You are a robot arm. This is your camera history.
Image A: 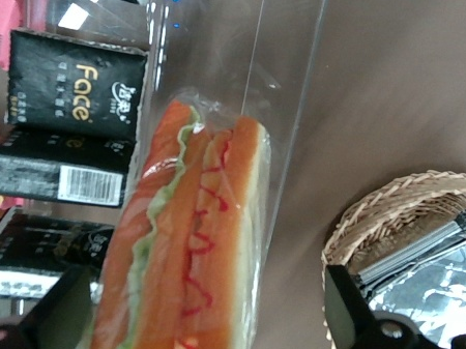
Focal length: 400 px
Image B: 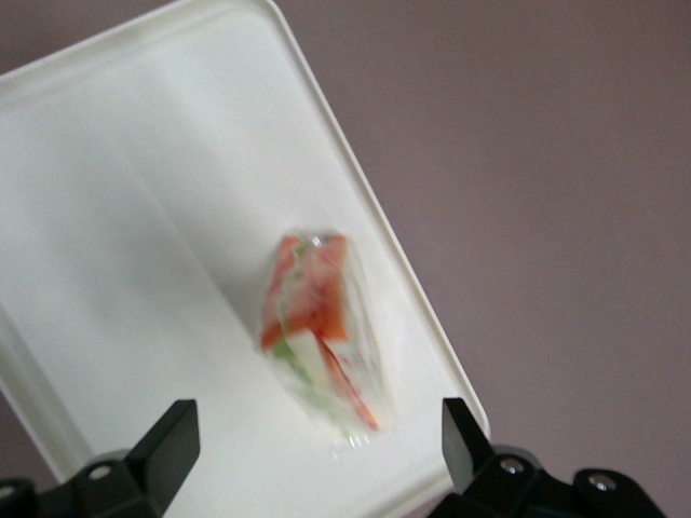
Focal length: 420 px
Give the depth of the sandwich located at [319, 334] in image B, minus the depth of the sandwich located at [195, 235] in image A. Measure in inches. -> 3.1 in
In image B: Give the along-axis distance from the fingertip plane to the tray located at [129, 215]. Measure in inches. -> ~5.0 in
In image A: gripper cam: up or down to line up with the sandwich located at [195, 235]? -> up
